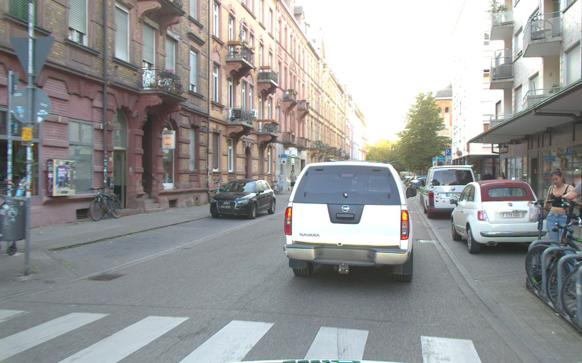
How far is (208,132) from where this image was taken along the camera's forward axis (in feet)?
85.3

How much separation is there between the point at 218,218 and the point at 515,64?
1810 cm

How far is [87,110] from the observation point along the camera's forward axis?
16039 mm

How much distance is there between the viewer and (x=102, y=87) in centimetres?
1668

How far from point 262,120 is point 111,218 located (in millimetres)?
19717

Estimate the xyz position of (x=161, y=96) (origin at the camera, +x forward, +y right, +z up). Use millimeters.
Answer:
(19088, -5244, 3076)

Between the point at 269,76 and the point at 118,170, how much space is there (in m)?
18.0

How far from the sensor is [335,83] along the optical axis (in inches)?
3093

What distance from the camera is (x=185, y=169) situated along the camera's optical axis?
911 inches

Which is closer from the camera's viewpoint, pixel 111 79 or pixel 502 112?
pixel 111 79

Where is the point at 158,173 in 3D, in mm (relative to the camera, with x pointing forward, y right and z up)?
(20482, -5730, 192)

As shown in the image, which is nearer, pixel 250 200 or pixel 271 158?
pixel 250 200

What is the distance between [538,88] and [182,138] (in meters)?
15.1

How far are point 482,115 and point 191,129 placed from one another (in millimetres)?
29830

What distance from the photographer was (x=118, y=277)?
7881 mm

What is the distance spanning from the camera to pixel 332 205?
6.54 meters

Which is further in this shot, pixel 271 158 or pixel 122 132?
pixel 271 158

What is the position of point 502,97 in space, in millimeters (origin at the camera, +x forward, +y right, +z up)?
(29130, 12303, 4619)

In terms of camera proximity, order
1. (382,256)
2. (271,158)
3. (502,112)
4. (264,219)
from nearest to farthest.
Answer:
1. (382,256)
2. (264,219)
3. (502,112)
4. (271,158)

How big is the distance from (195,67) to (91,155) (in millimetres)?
9964

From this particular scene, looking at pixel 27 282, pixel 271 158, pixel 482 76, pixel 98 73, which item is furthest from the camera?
pixel 482 76

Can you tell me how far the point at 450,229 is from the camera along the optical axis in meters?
14.7

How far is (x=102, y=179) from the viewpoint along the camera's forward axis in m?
16.7
